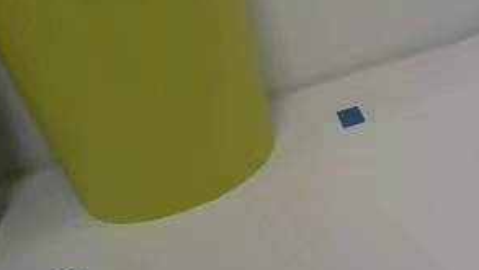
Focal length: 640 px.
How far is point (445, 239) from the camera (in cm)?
34.7
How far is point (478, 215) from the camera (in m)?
0.36
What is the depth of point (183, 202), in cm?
44.8
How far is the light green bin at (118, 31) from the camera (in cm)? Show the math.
Physical size ≈ 17.0 cm
Edge pixels: (7, 70), (251, 16)
Size in the image = √((251 − 7)² + (70 − 16)²) = 250 px
Distance = focal length × physical size ÷ size in the image = 640 × 17.0 ÷ 250 = 43.5 cm
